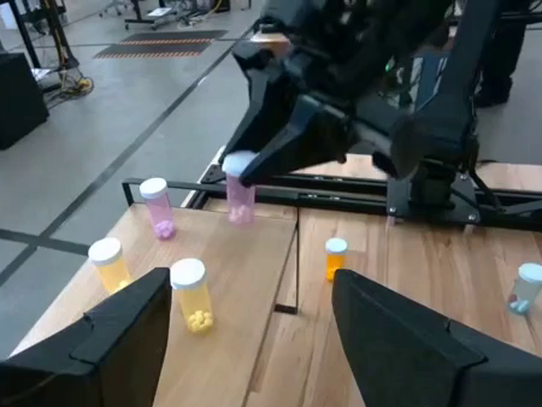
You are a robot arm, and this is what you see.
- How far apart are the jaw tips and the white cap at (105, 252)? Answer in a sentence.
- The gap from the gripper tips to the white cap at (105, 252) is around 22.6 centimeters.
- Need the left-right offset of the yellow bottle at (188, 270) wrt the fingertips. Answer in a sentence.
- The lateral shift required before the jaws line up with the yellow bottle at (188, 270) is 3.6 centimeters left.
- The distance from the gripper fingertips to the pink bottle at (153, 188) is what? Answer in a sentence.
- The distance from the fingertips to the pink bottle at (153, 188) is 28.1 centimeters.
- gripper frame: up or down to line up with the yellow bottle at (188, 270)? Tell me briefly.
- It's down.
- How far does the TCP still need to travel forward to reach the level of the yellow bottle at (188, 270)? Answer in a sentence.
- The forward offset of the yellow bottle at (188, 270) from the gripper's fingertips along the tool axis is 15.4 centimeters.
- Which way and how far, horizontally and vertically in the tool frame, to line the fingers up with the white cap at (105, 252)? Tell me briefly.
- Move the gripper 10.5 centimeters left and 7.5 centimeters down.
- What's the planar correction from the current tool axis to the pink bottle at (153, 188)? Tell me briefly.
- Move 7.9 centimeters left and 4.4 centimeters down.
